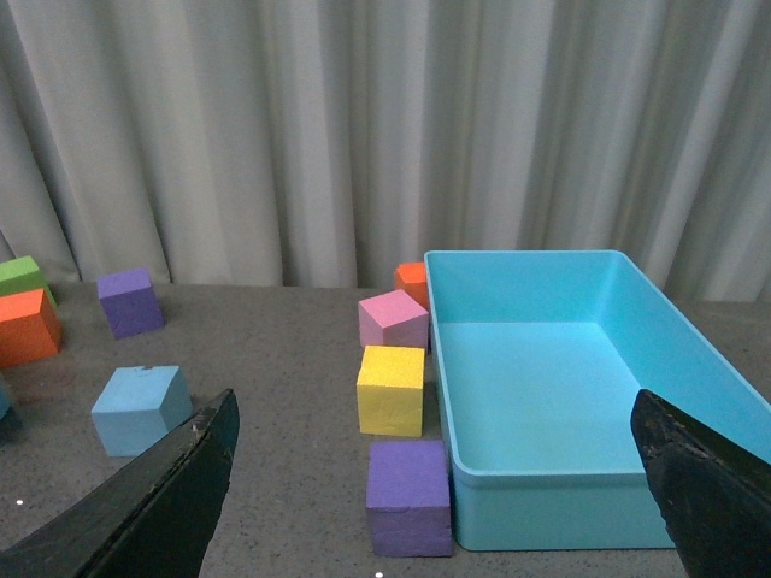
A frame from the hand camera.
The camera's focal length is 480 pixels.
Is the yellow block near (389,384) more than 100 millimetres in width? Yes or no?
no

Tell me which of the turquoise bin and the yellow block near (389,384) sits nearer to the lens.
That's the yellow block.

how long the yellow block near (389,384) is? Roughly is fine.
My estimate is 83 millimetres.

